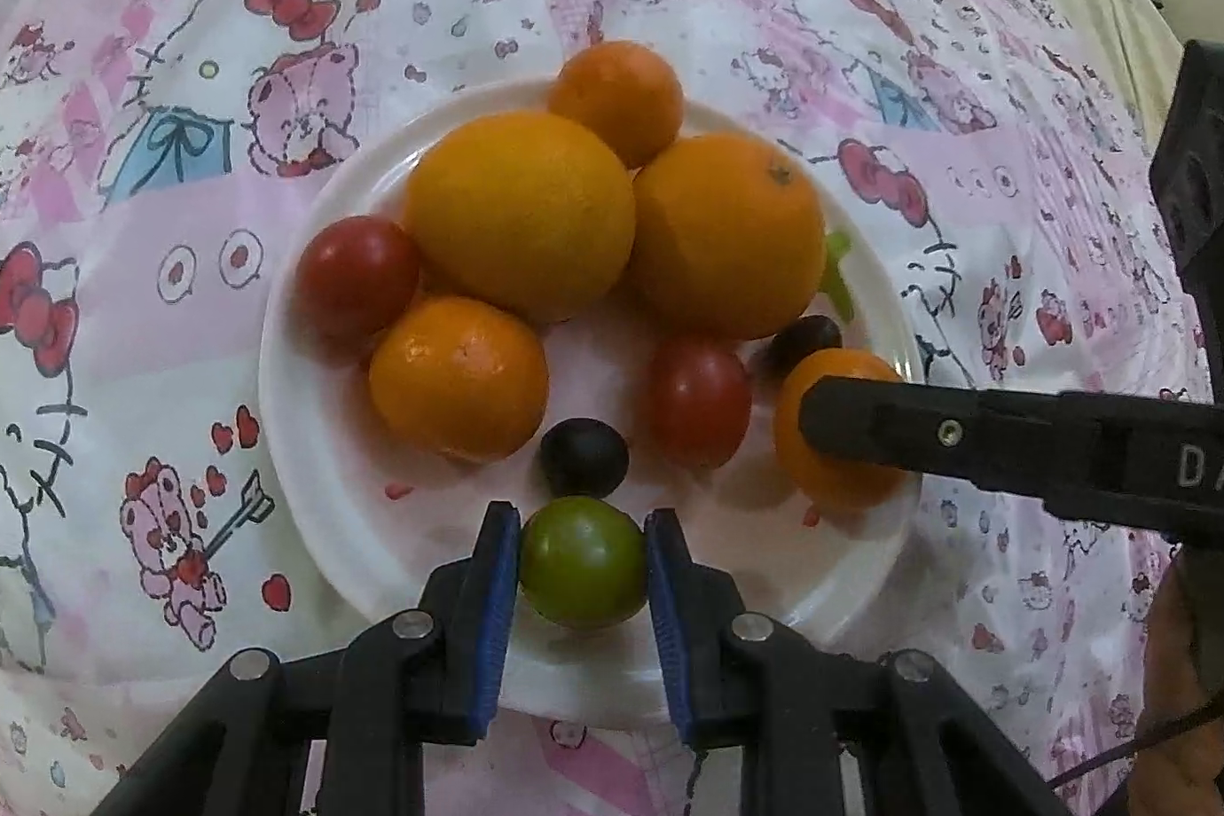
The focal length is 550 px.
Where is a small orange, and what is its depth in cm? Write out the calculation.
Pixel: (459, 381)
Edge pixels: (374, 353), (546, 401)
Size in pixels = sqrt((546 - 374)^2 + (401 - 353)^2) = 179 px
Actual size ≈ 4.1 cm
Depth = focal length * actual size / size in pixels = 550 * 4.1 / 179 = 12.6 cm
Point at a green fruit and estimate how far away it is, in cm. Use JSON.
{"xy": [583, 553], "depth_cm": 11.1}
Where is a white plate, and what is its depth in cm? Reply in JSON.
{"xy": [376, 545], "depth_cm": 11.7}
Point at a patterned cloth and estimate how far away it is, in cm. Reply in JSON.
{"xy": [184, 17], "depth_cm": 15.2}
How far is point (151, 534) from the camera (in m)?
0.11
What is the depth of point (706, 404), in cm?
14.0
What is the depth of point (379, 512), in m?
0.12
